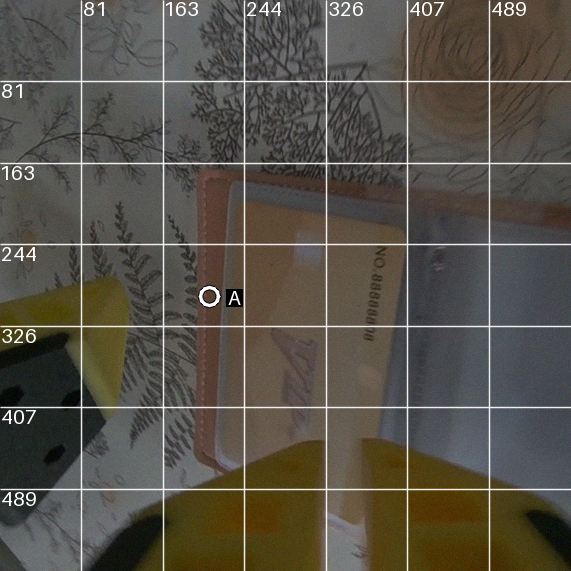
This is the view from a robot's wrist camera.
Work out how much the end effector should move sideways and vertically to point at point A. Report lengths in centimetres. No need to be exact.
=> left 4, then up 0
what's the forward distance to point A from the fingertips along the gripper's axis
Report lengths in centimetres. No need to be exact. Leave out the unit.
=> 7
